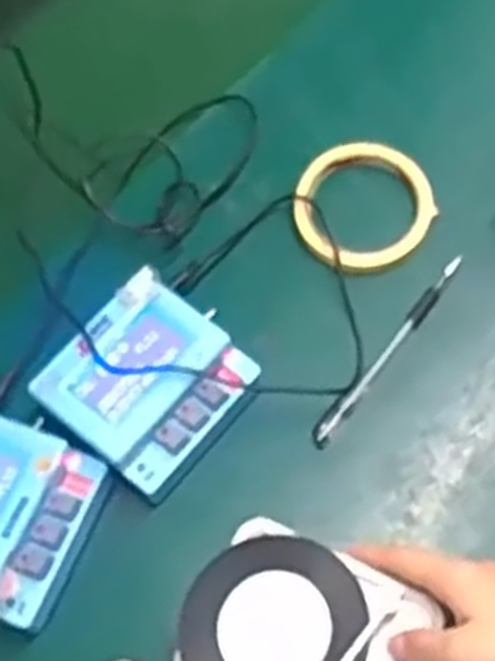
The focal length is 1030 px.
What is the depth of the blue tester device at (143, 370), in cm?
62.9
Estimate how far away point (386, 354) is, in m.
0.666
